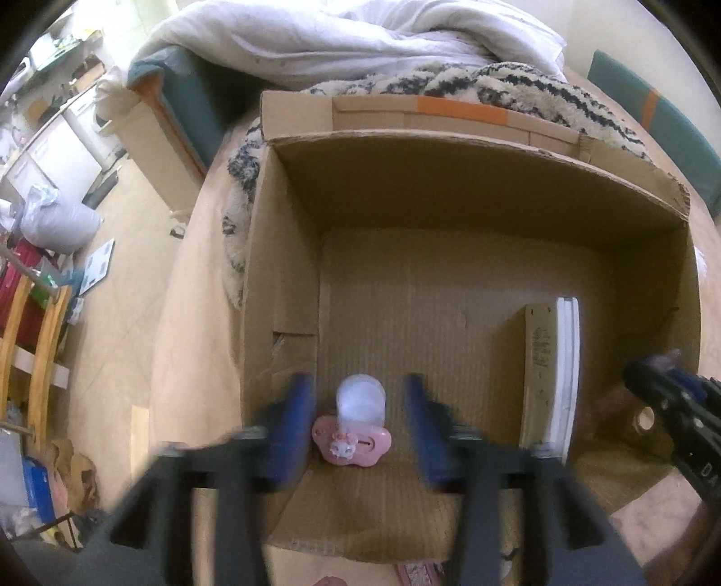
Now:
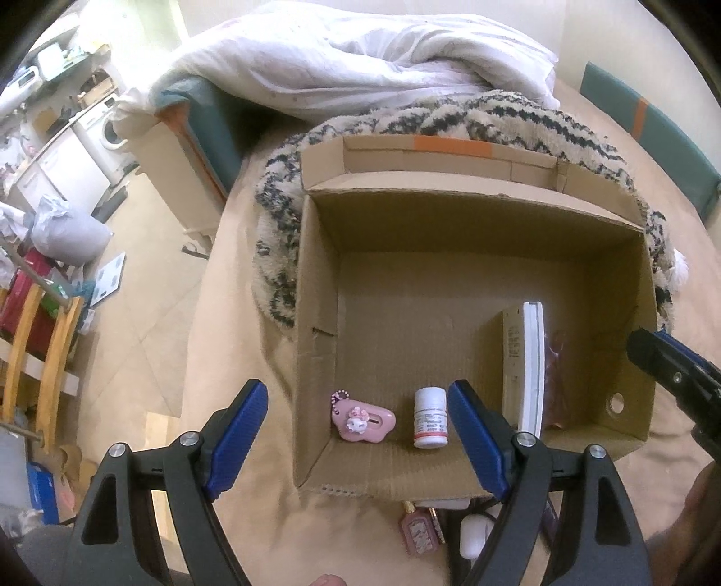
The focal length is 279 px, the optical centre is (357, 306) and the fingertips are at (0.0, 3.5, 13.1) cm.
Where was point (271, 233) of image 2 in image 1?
[241, 207]
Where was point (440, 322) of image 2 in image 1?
[450, 320]
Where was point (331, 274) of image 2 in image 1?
[308, 256]
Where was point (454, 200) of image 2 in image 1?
[465, 155]
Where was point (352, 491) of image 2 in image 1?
[331, 547]
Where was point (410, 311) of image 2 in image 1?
[412, 305]
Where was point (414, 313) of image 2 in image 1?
[418, 307]
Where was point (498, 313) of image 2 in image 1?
[519, 310]
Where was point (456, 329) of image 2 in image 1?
[469, 329]
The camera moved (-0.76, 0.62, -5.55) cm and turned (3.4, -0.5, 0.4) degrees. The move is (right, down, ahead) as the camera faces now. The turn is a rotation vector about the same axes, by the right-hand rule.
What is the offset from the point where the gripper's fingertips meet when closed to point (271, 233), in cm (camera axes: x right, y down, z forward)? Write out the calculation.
In image 1: (241, 207)
Lens distortion: too large to triangulate
Depth by eye ≈ 25.7 cm
Right of the camera ≈ -8.3 cm
Down from the camera ≈ -7.2 cm
From the fingertips = (right, down, depth) − fingertips = (-8.3, -7.2, 25.7) − (0.0, 3.5, 13.1) = (-8.3, -10.7, 12.6) cm
Would the fingertips close on that exact spot? no
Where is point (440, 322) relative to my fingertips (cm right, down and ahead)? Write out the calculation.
In image 1: (450, 320)
Lens distortion: small
With the camera's turn undone = (450, 320) rotated by (-3.4, 0.5, -0.4) degrees = (453, 336)
Disparity in y = 336 − 322 = 14 px
Pixels from centre = 336 − 306 = 30 px
Depth = (focal length × move down − pixels from centre × move ahead) / disparity = (279 × 0.62 − 30 × (-5.55)) / 14 = (172.98 − (-166.5)) / 14 = 339.48 / 14 = 24.2 cm
Right of the camera ≈ 7.5 cm
Down from the camera ≈ 1.4 cm
From the fingertips = (right, down, depth) − fingertips = (7.5, 1.4, 24.2) − (0.0, 3.5, 13.1) = (7.5, -2.1, 11.1) cm
Would the fingertips close on that exact spot? no
